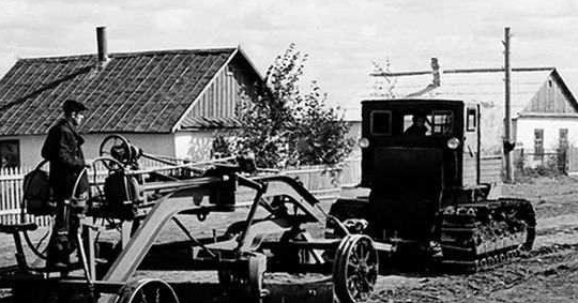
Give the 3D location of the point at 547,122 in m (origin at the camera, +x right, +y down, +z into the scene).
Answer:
(11.23, -1.26, 49.89)

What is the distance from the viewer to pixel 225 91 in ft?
112

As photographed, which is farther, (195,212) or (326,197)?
(326,197)

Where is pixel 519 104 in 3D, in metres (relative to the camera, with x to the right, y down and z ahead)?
(9.64, -1.97, 48.04)

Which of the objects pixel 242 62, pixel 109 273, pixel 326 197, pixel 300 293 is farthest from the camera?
pixel 242 62

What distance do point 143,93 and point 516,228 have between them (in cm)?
1845

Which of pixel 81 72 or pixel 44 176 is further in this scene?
pixel 81 72

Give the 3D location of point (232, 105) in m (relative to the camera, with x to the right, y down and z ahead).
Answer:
(-1.65, -1.36, 34.45)

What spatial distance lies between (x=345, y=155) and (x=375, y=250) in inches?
692

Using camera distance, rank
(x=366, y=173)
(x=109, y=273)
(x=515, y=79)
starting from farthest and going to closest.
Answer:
(x=515, y=79) > (x=366, y=173) > (x=109, y=273)

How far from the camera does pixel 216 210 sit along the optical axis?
11.5 metres

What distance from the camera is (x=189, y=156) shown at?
107 ft

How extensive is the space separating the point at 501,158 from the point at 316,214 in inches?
221

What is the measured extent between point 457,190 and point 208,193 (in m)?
5.91

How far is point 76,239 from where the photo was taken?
1004 centimetres

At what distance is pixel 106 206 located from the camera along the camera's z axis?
1028 centimetres

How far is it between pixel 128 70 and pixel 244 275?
82.4ft

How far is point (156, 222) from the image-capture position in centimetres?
1044

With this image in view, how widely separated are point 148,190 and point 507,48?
30093 mm

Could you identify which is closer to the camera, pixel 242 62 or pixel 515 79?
pixel 242 62

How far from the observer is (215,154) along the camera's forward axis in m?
29.1

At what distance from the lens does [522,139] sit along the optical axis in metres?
47.9

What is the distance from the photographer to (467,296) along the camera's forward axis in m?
13.7
